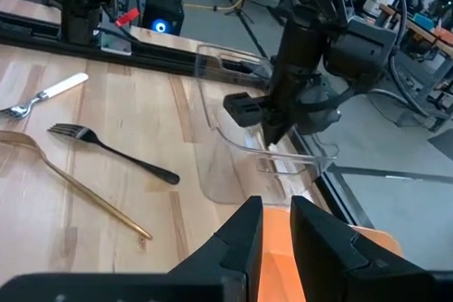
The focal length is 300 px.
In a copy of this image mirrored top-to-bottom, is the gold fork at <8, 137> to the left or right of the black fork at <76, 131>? left
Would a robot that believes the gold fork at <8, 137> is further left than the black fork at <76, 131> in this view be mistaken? no
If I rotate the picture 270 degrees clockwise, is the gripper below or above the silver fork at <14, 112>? above
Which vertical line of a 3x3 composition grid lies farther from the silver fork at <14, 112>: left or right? right
